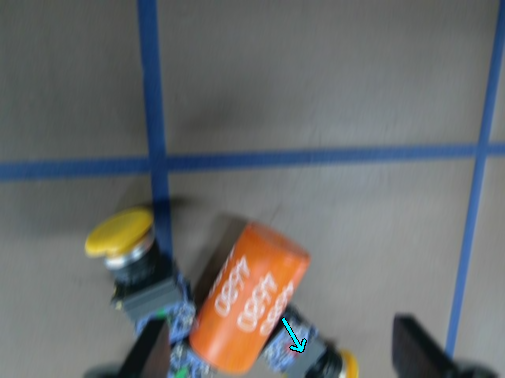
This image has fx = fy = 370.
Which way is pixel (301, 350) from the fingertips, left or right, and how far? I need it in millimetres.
Right 19 mm.
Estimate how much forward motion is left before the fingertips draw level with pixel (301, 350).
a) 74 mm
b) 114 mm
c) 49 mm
a)
